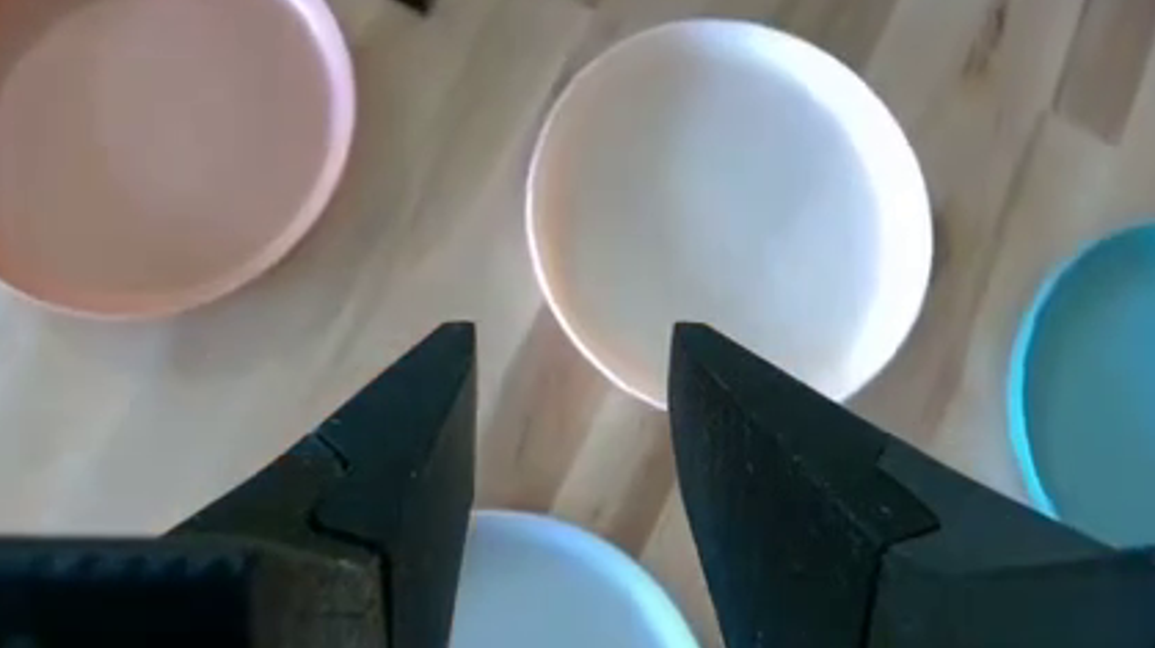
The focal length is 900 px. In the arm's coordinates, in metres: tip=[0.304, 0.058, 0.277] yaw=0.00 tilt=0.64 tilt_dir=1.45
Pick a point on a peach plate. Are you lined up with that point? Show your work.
Peach plate: at (726, 244)
Where the gripper would land if lowered vertically: (476, 441)
Error right in the picture ≈ 0.117 m
Error up in the picture ≈ 0.089 m
Picture right, in the arm's axes = (cos(yaw), sin(yaw)) = (cos(0.00), sin(0.00)) = (1.000, 0.000)
Picture up, in the arm's axes = (-sin(yaw), cos(yaw)) = (0.000, 1.000)
Move = error right · picture right + error up · picture up = 0.117 · (1.000, 0.000) + 0.089 · (0.000, 1.000) = (0.117, 0.089) m
Goal = tip + move = (0.304, 0.058) + (0.117, 0.089) = (0.421, 0.147) m
Distance to move = √(0.117² + 0.089²) = 0.147 m
Lined up (within 0.02 m)? 0.147 ≥ 0.02, so no
